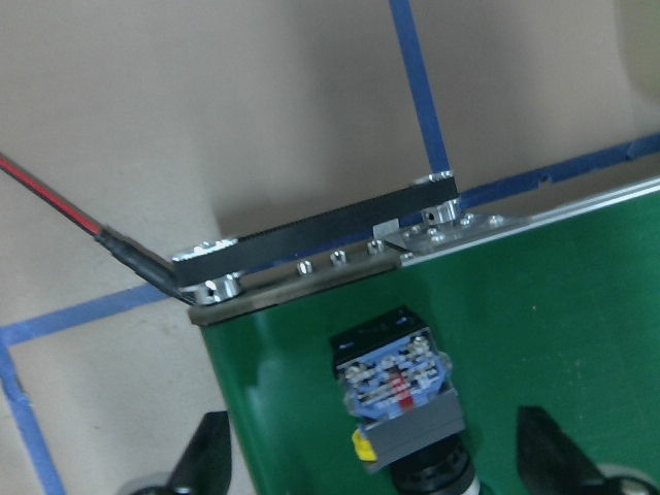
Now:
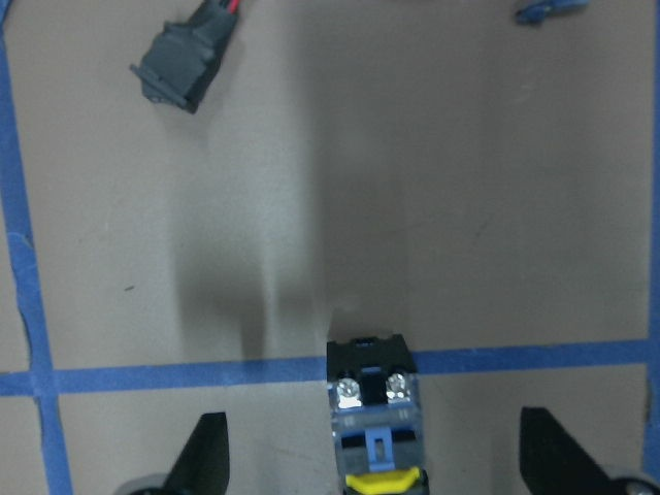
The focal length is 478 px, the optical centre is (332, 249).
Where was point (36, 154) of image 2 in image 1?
out of view
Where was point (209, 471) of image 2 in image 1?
on the gripper
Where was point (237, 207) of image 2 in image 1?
out of view
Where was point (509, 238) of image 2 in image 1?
out of view
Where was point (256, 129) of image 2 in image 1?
out of view
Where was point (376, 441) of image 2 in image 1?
out of view
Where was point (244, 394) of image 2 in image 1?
out of view
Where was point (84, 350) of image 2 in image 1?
out of view
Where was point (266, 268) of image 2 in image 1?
out of view
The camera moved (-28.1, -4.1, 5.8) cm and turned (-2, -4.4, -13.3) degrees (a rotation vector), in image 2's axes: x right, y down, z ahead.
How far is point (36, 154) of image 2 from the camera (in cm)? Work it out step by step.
In image 1: out of view, so can't triangulate
Estimated depth ≈ 17.4 cm
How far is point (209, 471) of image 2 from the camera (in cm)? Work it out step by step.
In image 1: it moves with the camera, so can't triangulate
Estimated depth ≈ 12.5 cm
